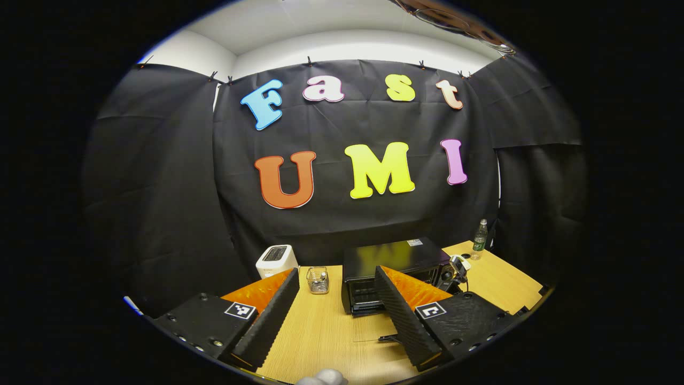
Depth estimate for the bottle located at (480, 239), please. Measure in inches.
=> About 20.3 in.
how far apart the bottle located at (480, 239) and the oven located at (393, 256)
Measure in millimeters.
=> About 436 mm.
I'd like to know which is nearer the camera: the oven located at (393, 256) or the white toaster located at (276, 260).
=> The oven.
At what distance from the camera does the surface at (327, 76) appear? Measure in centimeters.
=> About 74.8 cm.
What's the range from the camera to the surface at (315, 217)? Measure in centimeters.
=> About 79.5 cm.
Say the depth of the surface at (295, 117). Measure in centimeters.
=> About 77.0 cm.
